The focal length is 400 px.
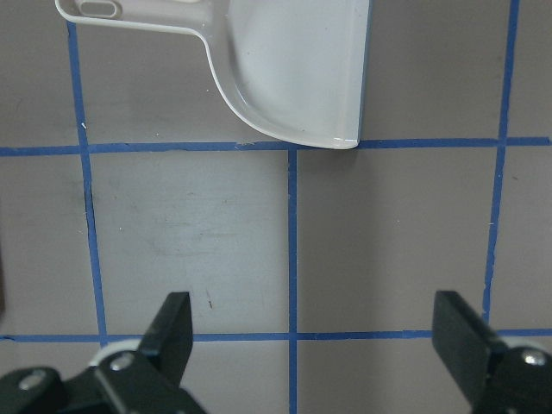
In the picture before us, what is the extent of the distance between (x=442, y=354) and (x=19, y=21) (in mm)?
515

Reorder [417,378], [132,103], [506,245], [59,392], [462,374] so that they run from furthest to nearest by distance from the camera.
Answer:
[417,378], [506,245], [132,103], [462,374], [59,392]

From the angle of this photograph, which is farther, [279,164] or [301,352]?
[301,352]

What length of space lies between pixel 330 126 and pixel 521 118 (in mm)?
214

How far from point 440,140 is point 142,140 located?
1.102ft

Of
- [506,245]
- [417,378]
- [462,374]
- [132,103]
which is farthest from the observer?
[417,378]

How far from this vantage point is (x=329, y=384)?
51.2 centimetres

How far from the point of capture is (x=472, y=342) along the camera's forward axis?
0.112m

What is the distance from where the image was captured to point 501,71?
1.446 ft

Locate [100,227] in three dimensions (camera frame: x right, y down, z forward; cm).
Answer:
(-21.5, 2.6, 47.5)

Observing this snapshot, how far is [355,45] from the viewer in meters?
0.430

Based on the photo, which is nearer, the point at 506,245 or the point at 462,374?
the point at 462,374

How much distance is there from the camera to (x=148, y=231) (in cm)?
47.6

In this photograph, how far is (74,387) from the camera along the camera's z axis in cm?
9.5

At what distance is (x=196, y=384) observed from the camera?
513mm

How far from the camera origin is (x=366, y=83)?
44.4 cm

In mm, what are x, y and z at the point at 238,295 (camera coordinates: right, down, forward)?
(-54, 109, 490)

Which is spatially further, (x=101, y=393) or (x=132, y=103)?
(x=132, y=103)

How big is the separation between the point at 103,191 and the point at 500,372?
0.458 metres

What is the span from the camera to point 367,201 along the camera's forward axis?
0.468m

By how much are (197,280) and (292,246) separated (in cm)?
12.2

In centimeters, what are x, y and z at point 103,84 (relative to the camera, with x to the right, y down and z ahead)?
(-19.9, -13.3, 44.5)

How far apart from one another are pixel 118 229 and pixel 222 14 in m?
0.269
